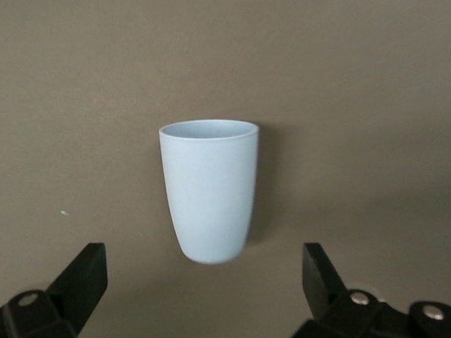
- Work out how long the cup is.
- Roughly 12.3 centimetres.
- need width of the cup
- Roughly 7.0 centimetres.
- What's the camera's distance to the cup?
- Roughly 24.2 centimetres.
